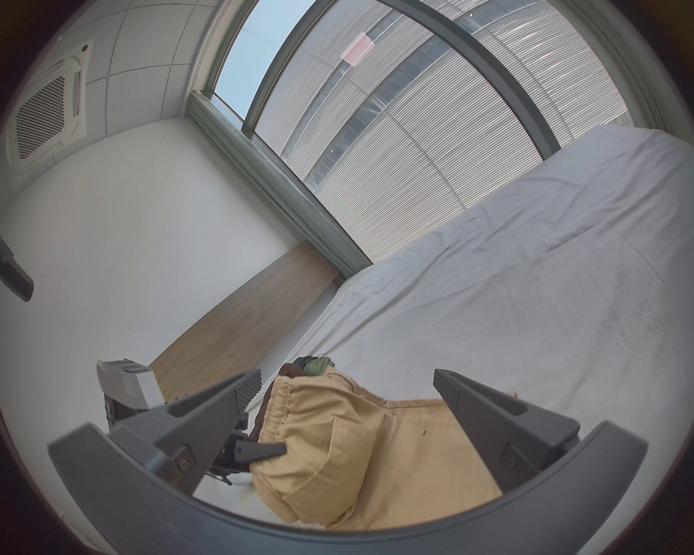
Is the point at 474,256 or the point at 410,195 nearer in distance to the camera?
the point at 474,256

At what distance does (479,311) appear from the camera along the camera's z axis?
1.080ft

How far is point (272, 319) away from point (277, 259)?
43.3 centimetres

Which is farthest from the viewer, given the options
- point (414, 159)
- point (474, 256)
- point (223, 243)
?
point (223, 243)

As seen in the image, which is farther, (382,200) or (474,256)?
(382,200)

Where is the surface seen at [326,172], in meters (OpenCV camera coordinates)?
(-0.149, -0.774, 1.266)

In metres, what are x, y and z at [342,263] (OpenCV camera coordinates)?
(-0.031, -0.111, 1.473)

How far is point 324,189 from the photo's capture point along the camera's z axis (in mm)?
1346

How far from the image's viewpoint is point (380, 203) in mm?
1201

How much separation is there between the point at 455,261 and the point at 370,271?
707 mm

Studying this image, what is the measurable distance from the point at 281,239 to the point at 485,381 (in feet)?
4.97

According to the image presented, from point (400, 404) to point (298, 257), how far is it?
125.3 centimetres

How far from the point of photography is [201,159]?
1.21 meters

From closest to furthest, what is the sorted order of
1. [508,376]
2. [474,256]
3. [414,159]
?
[508,376] < [474,256] < [414,159]

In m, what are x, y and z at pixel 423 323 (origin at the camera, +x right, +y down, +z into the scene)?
(0.191, 0.115, 0.437)

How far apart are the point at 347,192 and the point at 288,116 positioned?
0.78 metres

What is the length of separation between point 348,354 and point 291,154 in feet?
4.92

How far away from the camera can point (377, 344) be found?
1.686 ft

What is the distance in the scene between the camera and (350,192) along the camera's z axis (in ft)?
4.15

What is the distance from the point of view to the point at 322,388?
204mm

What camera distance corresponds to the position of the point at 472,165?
0.80 metres

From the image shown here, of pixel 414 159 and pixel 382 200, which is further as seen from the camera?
pixel 382 200

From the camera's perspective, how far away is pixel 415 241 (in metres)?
1.03
